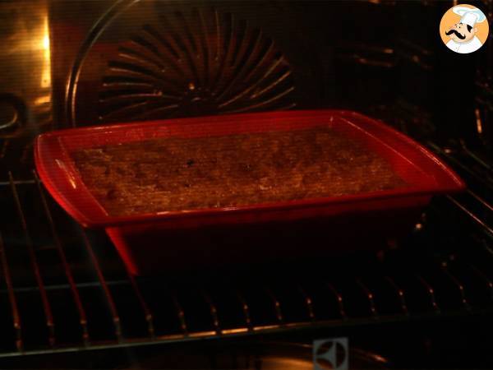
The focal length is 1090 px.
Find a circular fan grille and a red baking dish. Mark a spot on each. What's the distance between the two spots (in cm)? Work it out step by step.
Circular fan grille: pixel (195, 69), depth ≈ 85.5 cm
Red baking dish: pixel (261, 219), depth ≈ 77.2 cm
Gap across the image ≈ 12.6 cm
Depth gap = 85.5 - 77.2 = 8.3 cm
Total distance = √(gap across the image² + depth gap²) = √(12.6² + 8.3²) = 15.1 cm
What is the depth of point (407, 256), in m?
0.83
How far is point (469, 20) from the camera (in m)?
0.78
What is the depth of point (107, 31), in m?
0.83
